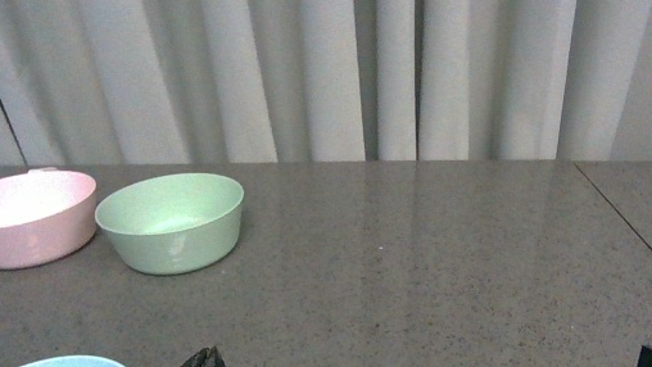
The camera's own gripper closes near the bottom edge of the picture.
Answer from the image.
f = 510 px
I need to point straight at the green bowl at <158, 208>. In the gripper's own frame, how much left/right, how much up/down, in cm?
21.2 cm to the left; 14.2 cm down

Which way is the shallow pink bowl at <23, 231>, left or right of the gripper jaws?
left

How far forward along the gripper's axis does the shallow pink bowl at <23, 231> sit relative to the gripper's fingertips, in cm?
27.6 cm

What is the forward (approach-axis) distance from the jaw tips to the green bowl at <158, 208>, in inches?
14.0 in

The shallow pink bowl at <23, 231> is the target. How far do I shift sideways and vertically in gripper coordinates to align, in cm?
28.7 cm to the left; 12.4 cm down

